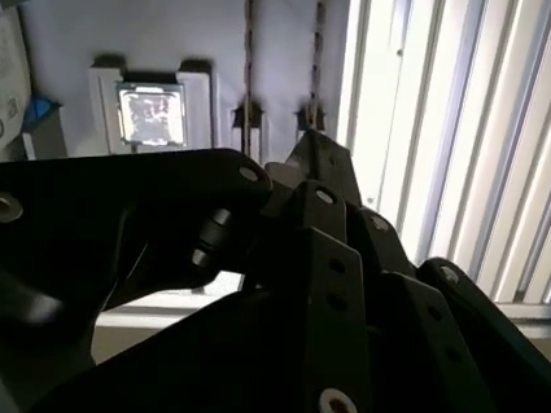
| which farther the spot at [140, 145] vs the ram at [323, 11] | The spot at [140, 145] |
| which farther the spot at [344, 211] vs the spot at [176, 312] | The spot at [176, 312] |
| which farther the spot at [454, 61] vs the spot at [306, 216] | The spot at [454, 61] |
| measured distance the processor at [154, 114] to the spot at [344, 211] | 19 cm |
